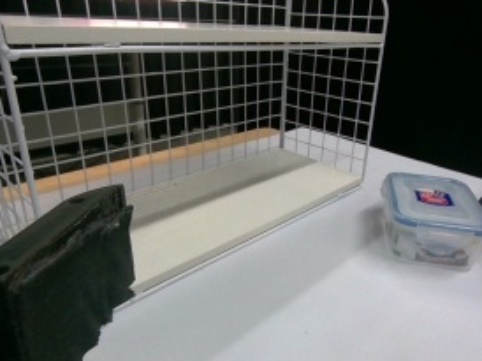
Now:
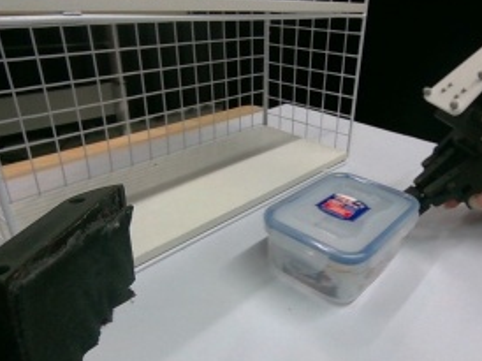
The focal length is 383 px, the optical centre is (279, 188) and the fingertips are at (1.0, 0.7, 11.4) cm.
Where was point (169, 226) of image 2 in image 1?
[188, 246]
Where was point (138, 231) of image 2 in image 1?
[156, 251]
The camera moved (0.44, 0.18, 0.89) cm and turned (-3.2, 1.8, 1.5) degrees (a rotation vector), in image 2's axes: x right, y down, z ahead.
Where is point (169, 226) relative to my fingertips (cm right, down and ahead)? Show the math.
Same point in image 1: (188, 246)
Lens distortion: small
Without the rotation = (188, 246) rotated by (3.2, -1.8, -1.5) degrees = (177, 227)
Parallax in x = 177 − 169 = 8 px, too small to triangulate
Depth ≈ 34.6 cm
Right of the camera = (x − centre x) × depth ÷ focal length = (169 − 279) × 34.6 ÷ 383 = -9.9 cm
Down from the camera = (y − centre y) × depth ÷ focal length = (226 − 188) × 34.6 ÷ 383 = 3.4 cm
From the fingertips = (right, down, depth) − fingertips = (-9.9, 3.4, 34.6) − (1.0, 0.7, 11.4) = (-10.9, 2.7, 23.2) cm
If I closed now, would that point be between the fingertips? no
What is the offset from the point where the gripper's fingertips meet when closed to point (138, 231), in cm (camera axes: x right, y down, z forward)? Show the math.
Same point in image 1: (156, 251)
Lens distortion: small
Without the rotation = (156, 251) rotated by (3.2, -1.8, -1.5) degrees = (145, 233)
Parallax in x = 145 − 138 = 7 px, too small to triangulate
Depth ≈ 33.5 cm
Right of the camera ≈ -12.5 cm
Down from the camera ≈ 3.8 cm
From the fingertips = (right, down, depth) − fingertips = (-12.5, 3.8, 33.5) − (1.0, 0.7, 11.4) = (-13.5, 3.1, 22.1) cm
If I closed now, would that point be between the fingertips? no
